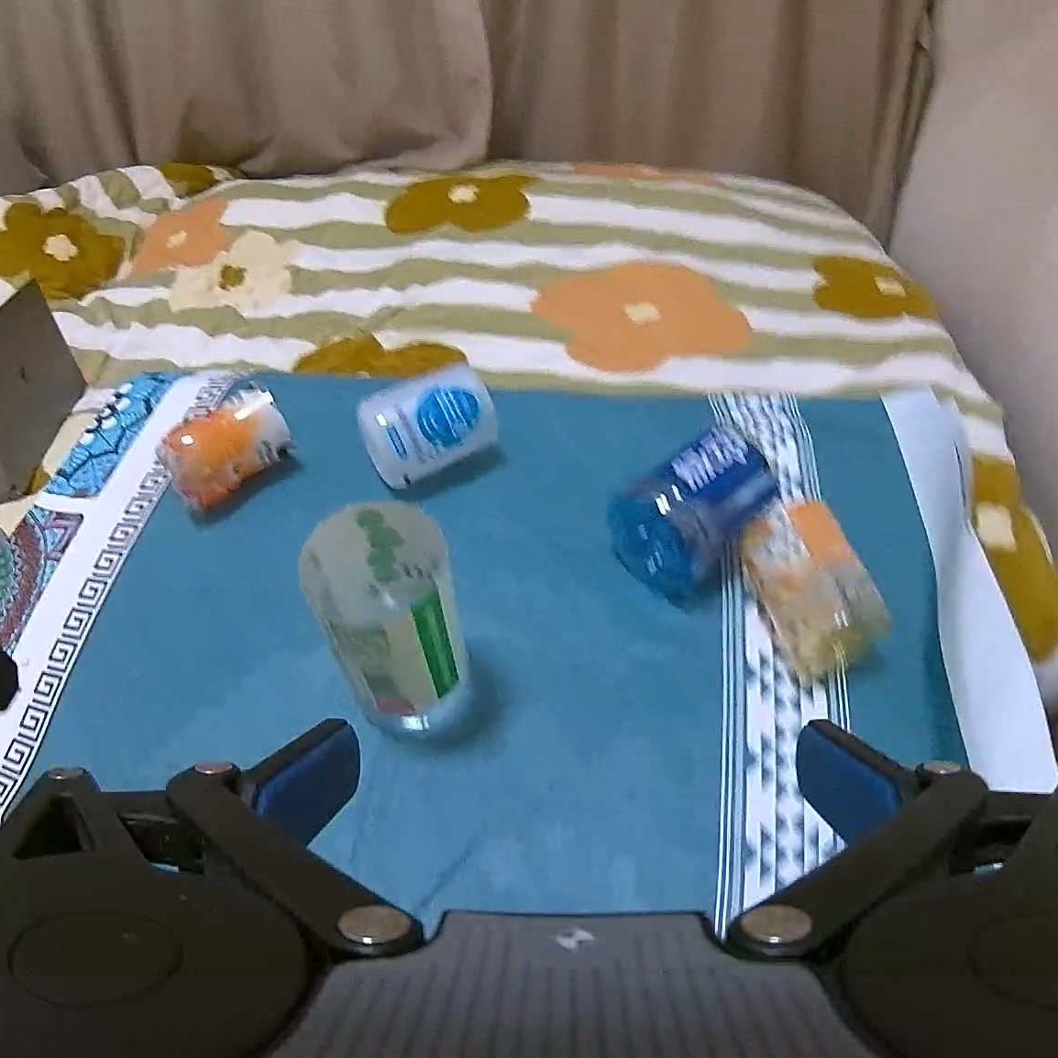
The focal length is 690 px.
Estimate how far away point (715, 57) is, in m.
1.056
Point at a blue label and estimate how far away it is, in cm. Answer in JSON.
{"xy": [447, 415], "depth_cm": 38.5}
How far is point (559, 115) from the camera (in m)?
1.185
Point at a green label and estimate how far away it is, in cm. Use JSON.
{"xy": [426, 614], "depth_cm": 25.5}
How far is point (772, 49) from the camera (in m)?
1.022
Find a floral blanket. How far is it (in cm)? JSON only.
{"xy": [600, 279], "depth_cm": 89.1}
